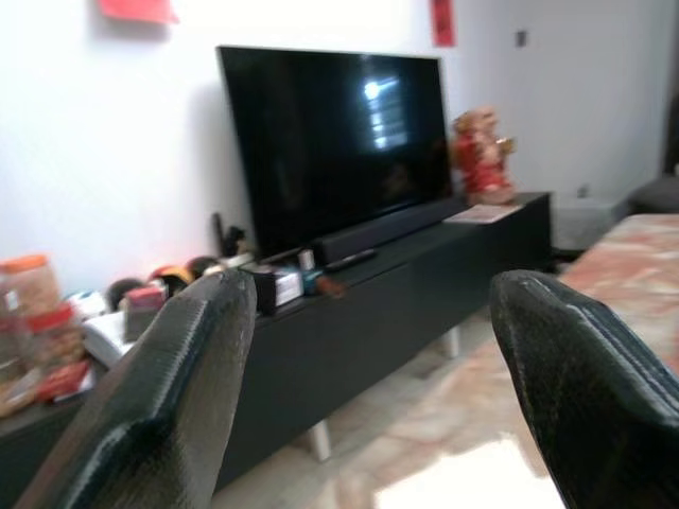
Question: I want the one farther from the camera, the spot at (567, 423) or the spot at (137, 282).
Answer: The spot at (137, 282).

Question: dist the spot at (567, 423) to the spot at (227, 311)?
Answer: 61mm.

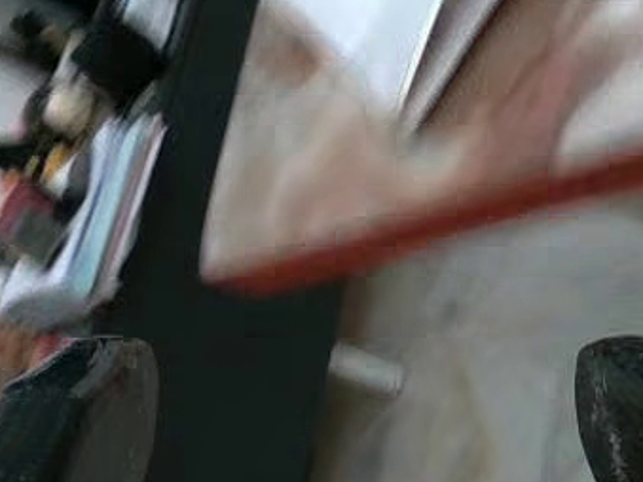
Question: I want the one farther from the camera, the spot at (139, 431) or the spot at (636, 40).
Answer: The spot at (636, 40).

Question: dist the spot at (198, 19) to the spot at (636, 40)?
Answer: 935mm.

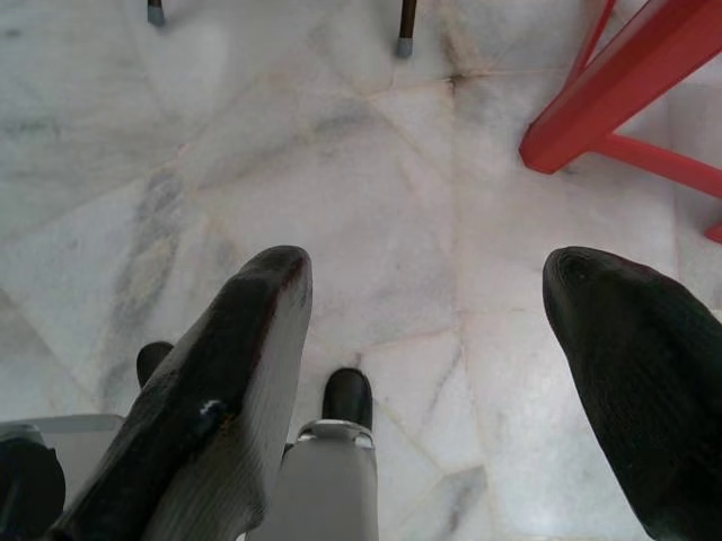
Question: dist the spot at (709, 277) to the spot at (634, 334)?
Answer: 781mm.

